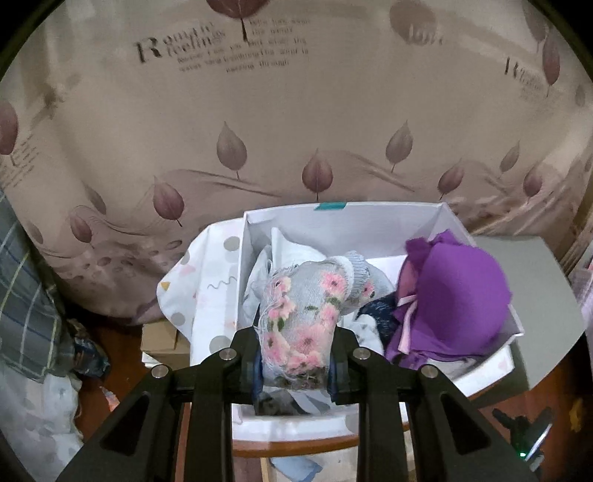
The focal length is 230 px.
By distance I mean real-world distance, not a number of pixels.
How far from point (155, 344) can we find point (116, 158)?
18.47 inches

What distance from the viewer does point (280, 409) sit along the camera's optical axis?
170mm

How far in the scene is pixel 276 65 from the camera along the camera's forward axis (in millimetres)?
235

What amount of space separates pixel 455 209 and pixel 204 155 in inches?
22.98

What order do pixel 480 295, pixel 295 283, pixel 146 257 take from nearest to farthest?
pixel 295 283
pixel 480 295
pixel 146 257

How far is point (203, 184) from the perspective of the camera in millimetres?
390

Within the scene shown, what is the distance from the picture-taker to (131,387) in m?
0.58

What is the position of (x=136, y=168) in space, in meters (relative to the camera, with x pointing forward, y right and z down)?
(0.307, -0.276, -0.145)

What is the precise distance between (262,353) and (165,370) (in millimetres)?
39

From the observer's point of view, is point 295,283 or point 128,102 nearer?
point 295,283

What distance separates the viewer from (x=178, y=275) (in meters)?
0.42

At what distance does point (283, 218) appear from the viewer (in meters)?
0.29

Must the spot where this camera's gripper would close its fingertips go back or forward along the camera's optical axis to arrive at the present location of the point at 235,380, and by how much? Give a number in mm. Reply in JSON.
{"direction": "back", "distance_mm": 60}

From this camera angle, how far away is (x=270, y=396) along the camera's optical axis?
0.17 m

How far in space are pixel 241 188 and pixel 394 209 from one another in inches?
10.96

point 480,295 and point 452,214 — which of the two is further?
point 452,214

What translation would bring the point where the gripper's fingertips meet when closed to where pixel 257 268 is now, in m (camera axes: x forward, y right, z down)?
(0.114, -0.041, -0.016)

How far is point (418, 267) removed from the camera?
0.21 m

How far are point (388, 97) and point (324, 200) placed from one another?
0.25 metres

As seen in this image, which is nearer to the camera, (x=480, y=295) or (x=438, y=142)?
(x=480, y=295)

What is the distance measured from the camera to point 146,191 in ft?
1.14

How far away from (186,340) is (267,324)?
55.0 cm

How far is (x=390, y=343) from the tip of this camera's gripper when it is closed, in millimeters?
141

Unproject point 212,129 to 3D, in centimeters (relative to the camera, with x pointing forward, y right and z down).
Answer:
(30.9, -13.1, -19.3)

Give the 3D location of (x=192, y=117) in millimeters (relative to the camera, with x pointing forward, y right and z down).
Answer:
(282, -158, -206)

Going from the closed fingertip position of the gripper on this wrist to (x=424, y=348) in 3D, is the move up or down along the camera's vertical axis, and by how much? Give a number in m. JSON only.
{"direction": "down", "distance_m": 0.066}

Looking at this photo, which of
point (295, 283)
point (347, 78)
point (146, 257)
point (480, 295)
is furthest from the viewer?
point (146, 257)
